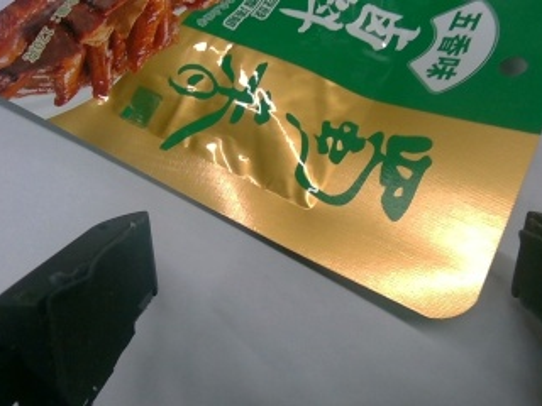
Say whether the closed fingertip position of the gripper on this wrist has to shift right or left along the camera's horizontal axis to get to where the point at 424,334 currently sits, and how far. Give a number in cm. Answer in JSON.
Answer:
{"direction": "right", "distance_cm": 2.3}

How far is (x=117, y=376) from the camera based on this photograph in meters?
0.11

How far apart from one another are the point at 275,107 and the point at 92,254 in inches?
3.01

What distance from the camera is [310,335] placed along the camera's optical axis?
10.0 cm

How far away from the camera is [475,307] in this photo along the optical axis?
0.10 meters

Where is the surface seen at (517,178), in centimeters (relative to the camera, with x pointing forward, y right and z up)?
(9.3, 6.6, 0.7)

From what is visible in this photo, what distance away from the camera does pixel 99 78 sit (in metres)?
0.15

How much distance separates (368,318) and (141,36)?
0.446 ft

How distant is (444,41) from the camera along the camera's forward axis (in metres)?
0.12

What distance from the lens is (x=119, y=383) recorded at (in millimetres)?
106

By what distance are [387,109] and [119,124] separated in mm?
96

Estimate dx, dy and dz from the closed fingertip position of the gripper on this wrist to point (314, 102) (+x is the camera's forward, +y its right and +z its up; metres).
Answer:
(0.012, -0.003, 0.040)

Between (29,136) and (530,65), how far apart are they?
18.2cm

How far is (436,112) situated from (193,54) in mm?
90

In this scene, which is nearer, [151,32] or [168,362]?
[168,362]

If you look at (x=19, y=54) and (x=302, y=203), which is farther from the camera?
(x=19, y=54)

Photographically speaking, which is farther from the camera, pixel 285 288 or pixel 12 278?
pixel 12 278

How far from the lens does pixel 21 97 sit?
155 millimetres

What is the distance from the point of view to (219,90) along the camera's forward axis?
13.4cm

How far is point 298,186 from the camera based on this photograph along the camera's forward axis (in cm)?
11.3

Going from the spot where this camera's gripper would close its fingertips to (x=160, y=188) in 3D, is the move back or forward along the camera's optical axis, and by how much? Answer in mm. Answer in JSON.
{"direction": "forward", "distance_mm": 19}

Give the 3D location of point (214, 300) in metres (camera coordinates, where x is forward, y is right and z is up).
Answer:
(0.110, -0.016, -0.029)

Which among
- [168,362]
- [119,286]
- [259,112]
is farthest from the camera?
[259,112]

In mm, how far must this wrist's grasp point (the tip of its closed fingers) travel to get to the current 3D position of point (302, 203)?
10

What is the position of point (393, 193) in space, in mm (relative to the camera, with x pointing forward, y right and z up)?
(104, 35, 3)

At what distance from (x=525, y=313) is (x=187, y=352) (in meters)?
0.09

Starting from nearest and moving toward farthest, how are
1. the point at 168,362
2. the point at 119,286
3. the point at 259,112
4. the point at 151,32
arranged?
the point at 119,286 → the point at 168,362 → the point at 259,112 → the point at 151,32
